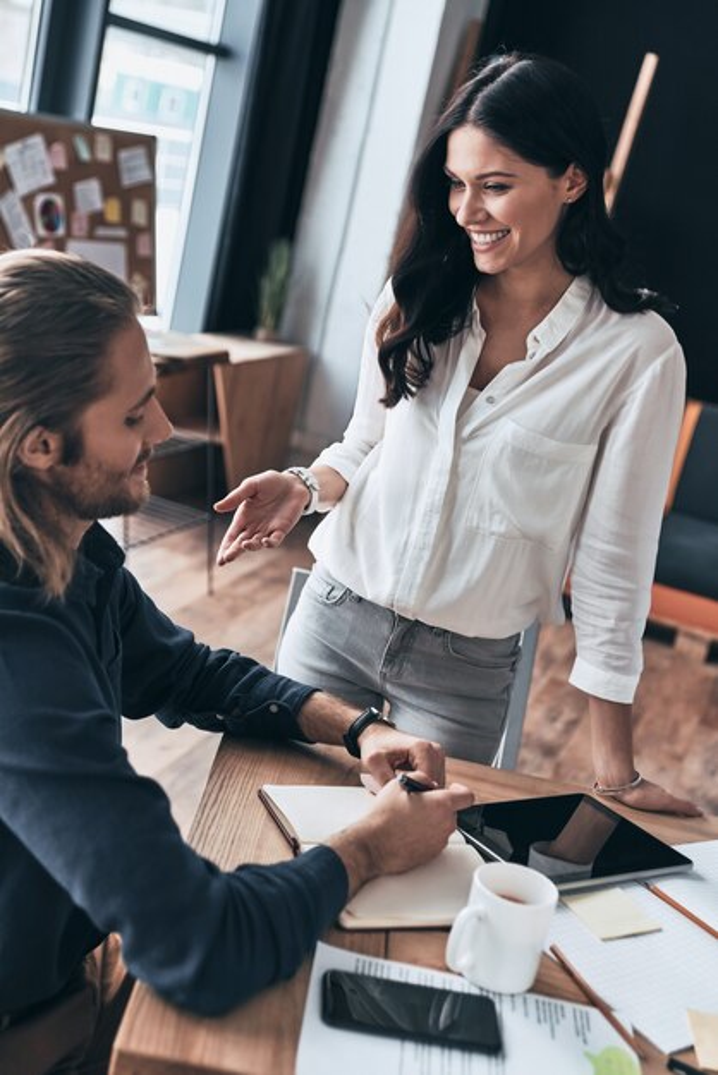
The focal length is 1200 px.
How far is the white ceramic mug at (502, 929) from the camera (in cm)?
104.6
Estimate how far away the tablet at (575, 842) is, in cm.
132.5
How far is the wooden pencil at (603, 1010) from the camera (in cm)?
107.8
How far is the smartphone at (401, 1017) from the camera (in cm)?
100.9
